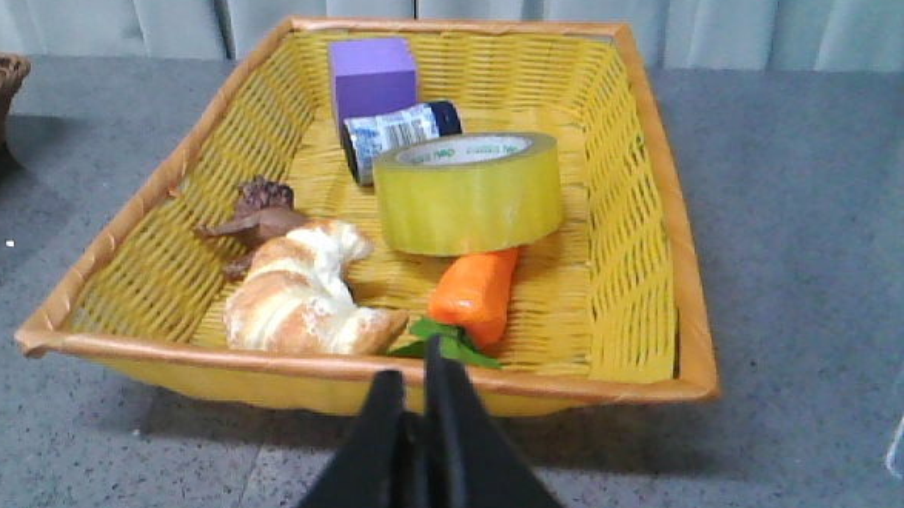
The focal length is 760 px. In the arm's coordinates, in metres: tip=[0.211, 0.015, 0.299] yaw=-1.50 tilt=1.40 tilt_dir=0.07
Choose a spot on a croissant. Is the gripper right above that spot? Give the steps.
Croissant: pixel (293, 305)
Where the gripper would land: below the picture
Offset right in the picture ≈ -0.063 m
Offset up in the picture ≈ 0.199 m
Picture right, in the arm's axes = (cos(yaw), sin(yaw)) = (cos(-1.50), sin(-1.50)) = (0.071, -0.997)
Picture up, in the arm's axes = (-sin(yaw), cos(yaw)) = (0.997, 0.071)
Move = offset right × picture right + offset up × picture up = -0.063 × (0.071, -0.997) + 0.199 × (0.997, 0.071) = (0.194, 0.077) m
Goal = tip + move = (0.211, 0.015) + (0.194, 0.077) = (0.405, 0.092) m
Length of the move = √(0.194² + 0.077²) = 0.209 m
Lined up (within 0.02 m)? 0.209 ≥ 0.02, so no
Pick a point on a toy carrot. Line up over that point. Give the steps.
Toy carrot: pixel (470, 296)
Where the gripper would land: below the picture
Offset right in the picture ≈ 0.020 m
Offset up in the picture ≈ 0.215 m
Picture right, in the arm's axes = (cos(yaw), sin(yaw)) = (cos(-1.50), sin(-1.50)) = (0.071, -0.997)
Picture up, in the arm's axes = (-sin(yaw), cos(yaw)) = (0.997, 0.071)
Move = offset right × picture right + offset up × picture up = 0.020 × (0.071, -0.997) + 0.215 × (0.997, 0.071) = (0.216, -0.005) m
Goal = tip + move = (0.211, 0.015) + (0.216, -0.005) = (0.427, 0.010) m
Length of the move = √(0.216² + (-0.005)²) = 0.216 m
Lined up already (within 0.02 m)? 0.216 ≥ 0.02, so no
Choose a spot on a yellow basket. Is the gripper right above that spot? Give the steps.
Yellow basket: pixel (607, 327)
Where the gripper would land: below the picture
Offset right in the picture ≈ 0.090 m
Offset up in the picture ≈ 0.222 m
Picture right, in the arm's axes = (cos(yaw), sin(yaw)) = (cos(-1.50), sin(-1.50)) = (0.071, -0.997)
Picture up, in the arm's axes = (-sin(yaw), cos(yaw)) = (0.997, 0.071)
Move = offset right × picture right + offset up × picture up = 0.090 × (0.071, -0.997) + 0.222 × (0.997, 0.071) = (0.228, -0.074) m
Goal = tip + move = (0.211, 0.015) + (0.228, -0.074) = (0.439, -0.059) m
Length of the move = √(0.228² + (-0.074)²) = 0.240 m
Lined up (within 0.02 m)? 0.240 ≥ 0.02, so no
